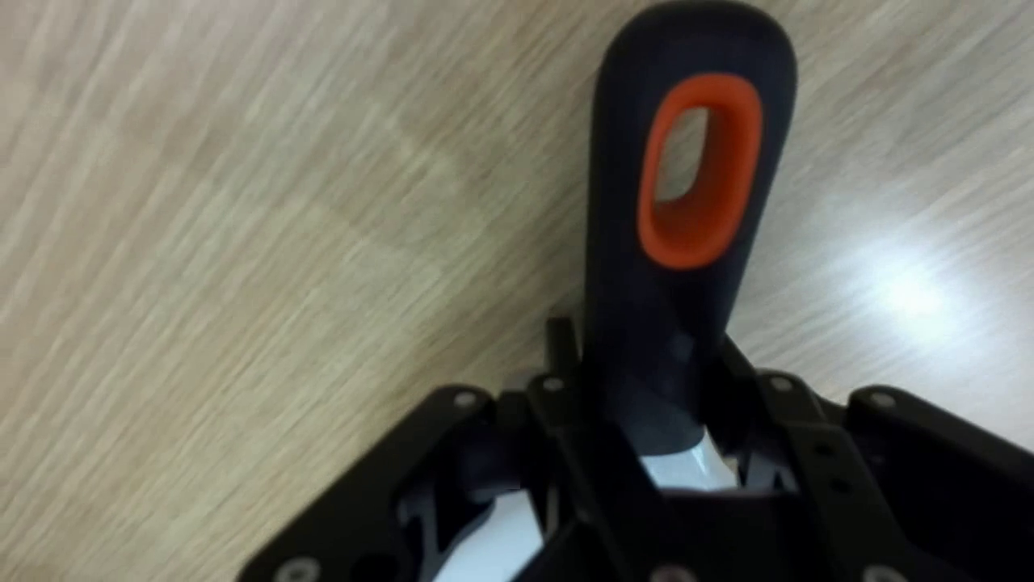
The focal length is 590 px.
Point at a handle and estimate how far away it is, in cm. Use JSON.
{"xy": [701, 53], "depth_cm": 10.4}
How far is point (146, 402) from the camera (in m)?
0.195
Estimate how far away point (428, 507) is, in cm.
10.2
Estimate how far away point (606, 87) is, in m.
0.113
